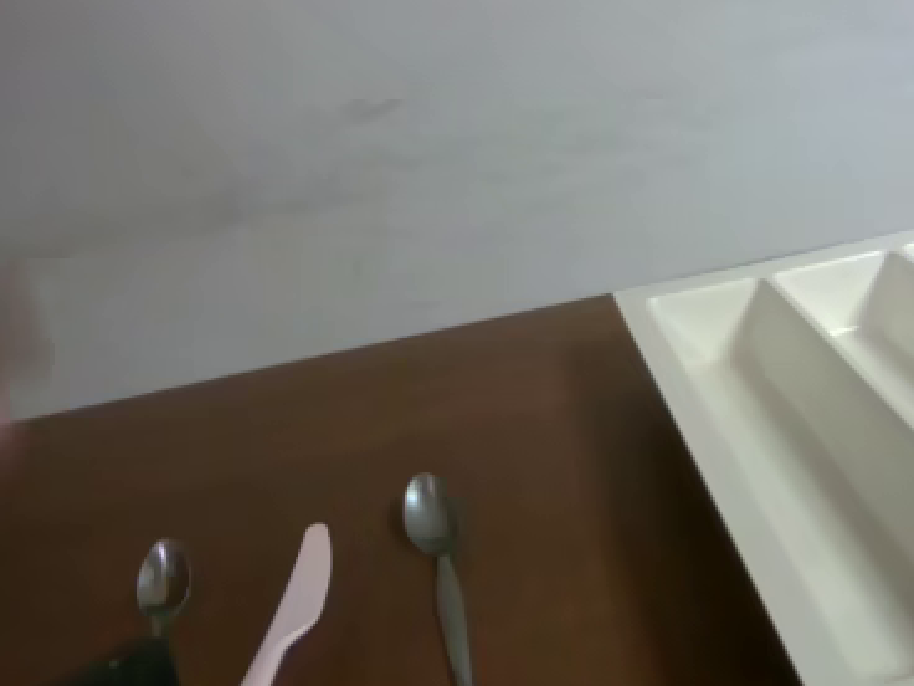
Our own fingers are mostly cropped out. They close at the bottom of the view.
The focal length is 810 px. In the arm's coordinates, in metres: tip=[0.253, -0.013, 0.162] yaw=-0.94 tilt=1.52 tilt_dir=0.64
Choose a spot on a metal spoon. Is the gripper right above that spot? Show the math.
Metal spoon: at (425, 513)
Going straight down, the gripper lands: below the picture
Error right in the picture ≈ -0.097 m
Error up in the picture ≈ 0.253 m
Picture right, in the arm's axes = (cos(yaw), sin(yaw)) = (cos(-0.94), sin(-0.94)) = (0.590, -0.808)
Picture up, in the arm's axes = (-sin(yaw), cos(yaw)) = (0.808, 0.590)
Move = error right × picture right + error up × picture up = -0.097 × (0.590, -0.808) + 0.253 × (0.808, 0.590) = (0.147, 0.228) m
Goal = tip + move = (0.253, -0.013) + (0.147, 0.228) = (0.400, 0.215) m
Length of the move = √(0.147² + 0.228²) = 0.271 m
Lined up (within 0.02 m)? 0.271 ≥ 0.02, so no
